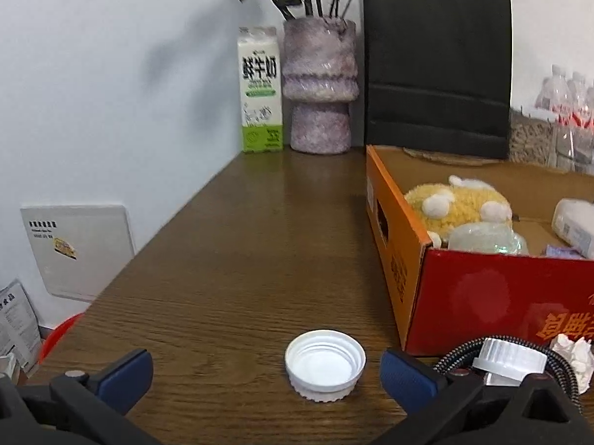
To push the orange-edged cardboard box at (448, 297) off the nearer of the photo's left and right edges, which side of it do I poke, left or right?

left

If someone wrongly assumed the purple vase and the white bottle cap at (325, 361) were equally far from the camera, would they underestimate or overestimate how big the white bottle cap at (325, 361) is compared with the purple vase?

overestimate

